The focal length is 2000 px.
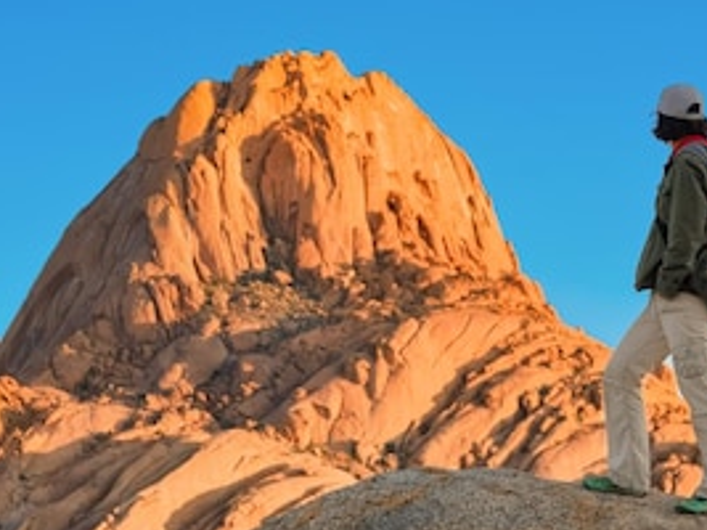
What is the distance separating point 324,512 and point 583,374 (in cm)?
5407

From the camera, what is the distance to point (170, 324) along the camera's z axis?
71.7m

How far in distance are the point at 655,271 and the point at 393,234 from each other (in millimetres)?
63471

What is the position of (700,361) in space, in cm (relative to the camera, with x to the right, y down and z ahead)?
(249, 69, 1433)

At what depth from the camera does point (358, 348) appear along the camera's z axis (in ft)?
224

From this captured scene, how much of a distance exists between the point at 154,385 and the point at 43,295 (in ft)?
42.4

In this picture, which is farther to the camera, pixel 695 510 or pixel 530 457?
pixel 530 457

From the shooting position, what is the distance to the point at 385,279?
75.2 meters

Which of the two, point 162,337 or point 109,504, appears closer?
point 109,504

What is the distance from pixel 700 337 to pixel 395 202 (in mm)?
64863

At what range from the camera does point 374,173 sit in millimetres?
78941

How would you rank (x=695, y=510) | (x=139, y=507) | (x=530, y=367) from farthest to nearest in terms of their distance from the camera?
(x=530, y=367) → (x=139, y=507) → (x=695, y=510)

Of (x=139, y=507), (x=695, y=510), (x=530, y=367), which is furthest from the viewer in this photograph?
(x=530, y=367)

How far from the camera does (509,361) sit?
68.3 metres

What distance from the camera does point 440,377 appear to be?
67304 millimetres

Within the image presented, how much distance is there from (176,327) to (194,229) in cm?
518

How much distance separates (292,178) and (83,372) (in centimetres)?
1203

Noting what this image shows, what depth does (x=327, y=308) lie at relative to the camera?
7293 centimetres

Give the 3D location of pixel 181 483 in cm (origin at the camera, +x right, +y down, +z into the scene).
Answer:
(-502, 637, 5837)

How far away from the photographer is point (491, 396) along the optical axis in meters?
65.8

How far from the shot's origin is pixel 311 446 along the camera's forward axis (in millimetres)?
63553

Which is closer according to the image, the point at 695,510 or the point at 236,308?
the point at 695,510

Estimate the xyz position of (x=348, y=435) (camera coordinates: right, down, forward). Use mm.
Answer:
(-172, 5529, 64771)
